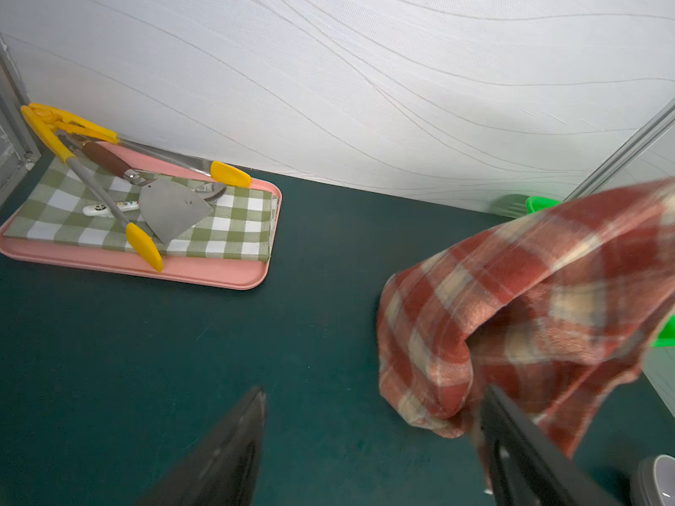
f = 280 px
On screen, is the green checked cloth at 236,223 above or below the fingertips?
Above.
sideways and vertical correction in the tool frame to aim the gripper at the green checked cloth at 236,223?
22.5 cm left, 8.7 cm down.
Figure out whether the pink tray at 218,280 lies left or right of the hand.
Left.
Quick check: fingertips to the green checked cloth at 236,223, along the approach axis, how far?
36.5 cm.
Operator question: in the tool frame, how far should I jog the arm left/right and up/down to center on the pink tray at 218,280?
22.3 cm left, 13.3 cm down.
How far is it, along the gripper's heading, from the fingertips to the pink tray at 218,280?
27.7 cm.
